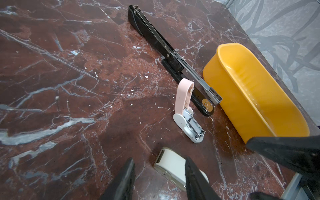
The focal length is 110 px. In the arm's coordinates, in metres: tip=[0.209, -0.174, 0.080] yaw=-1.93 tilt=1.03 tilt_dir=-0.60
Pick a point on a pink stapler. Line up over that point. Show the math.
Pink stapler: at (183, 97)
Where the gripper would land: (138, 165)
Gap right in the image ≈ 0.045 m
Gap up in the image ≈ 0.080 m
Image right, in the arm's axes = (cos(yaw), sin(yaw)) = (cos(-1.93), sin(-1.93)) = (-0.352, -0.936)
Image up, in the arm's axes = (-sin(yaw), cos(yaw)) = (0.936, -0.352)
Move = gap right × image right + gap up × image up = 0.045 × (-0.352, -0.936) + 0.080 × (0.936, -0.352) = (0.059, -0.070) m
Goal = tip + move = (0.209, -0.174) + (0.059, -0.070) = (0.268, -0.244) m
Distance to move = √(0.059² + (-0.070)²) = 0.092 m
Lined up before the move (within 0.02 m)? 0.092 ≥ 0.02, so no
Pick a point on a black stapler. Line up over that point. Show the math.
Black stapler: at (173, 57)
Where the gripper would land: (138, 165)
Gap right in the image ≈ 0.048 m
Gap up in the image ≈ 0.182 m
Image right, in the arm's axes = (cos(yaw), sin(yaw)) = (cos(-1.93), sin(-1.93)) = (-0.352, -0.936)
Image up, in the arm's axes = (-sin(yaw), cos(yaw)) = (0.936, -0.352)
Move = gap right × image right + gap up × image up = 0.048 × (-0.352, -0.936) + 0.182 × (0.936, -0.352) = (0.153, -0.109) m
Goal = tip + move = (0.209, -0.174) + (0.153, -0.109) = (0.362, -0.283) m
Distance to move = √(0.153² + (-0.109)²) = 0.188 m
Lined up before the move (within 0.02 m)? 0.188 ≥ 0.02, so no
